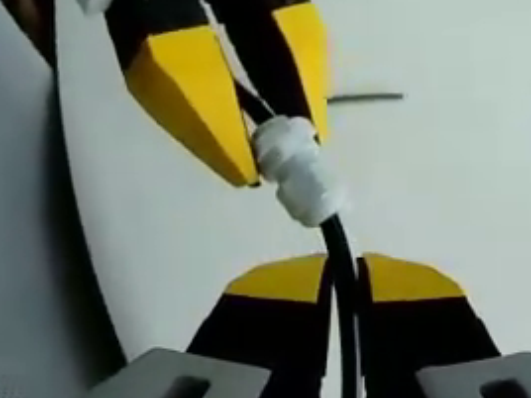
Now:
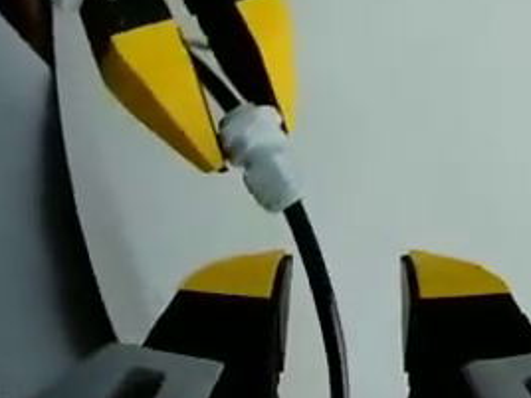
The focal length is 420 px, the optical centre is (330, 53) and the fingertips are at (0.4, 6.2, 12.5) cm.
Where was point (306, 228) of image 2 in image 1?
[341, 241]
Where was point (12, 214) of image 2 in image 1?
[15, 220]
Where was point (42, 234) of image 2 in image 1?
[42, 241]
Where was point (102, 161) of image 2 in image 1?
[102, 170]
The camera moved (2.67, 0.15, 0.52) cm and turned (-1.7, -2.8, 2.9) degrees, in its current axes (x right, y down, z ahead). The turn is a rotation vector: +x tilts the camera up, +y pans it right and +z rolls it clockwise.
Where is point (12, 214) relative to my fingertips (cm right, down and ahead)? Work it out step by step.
In image 1: (15, 220)
Lens distortion: too large to triangulate
Estimated depth ≈ 22.1 cm
Right of the camera ≈ -22.9 cm
Down from the camera ≈ 11.6 cm
Offset = (right, down, depth) - fingertips = (-22.9, 11.6, 22.1) - (0.4, 6.2, 12.5) = (-23.3, 5.4, 9.6) cm
Would closing now pinch that exact spot? no
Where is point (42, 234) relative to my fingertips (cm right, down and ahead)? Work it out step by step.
In image 1: (42, 241)
Lens distortion: too large to triangulate
Estimated depth ≈ 23.6 cm
Right of the camera ≈ -21.4 cm
Down from the camera ≈ 13.4 cm
Offset = (right, down, depth) - fingertips = (-21.4, 13.4, 23.6) - (0.4, 6.2, 12.5) = (-21.8, 7.2, 11.1) cm
Would closing now pinch that exact spot? no
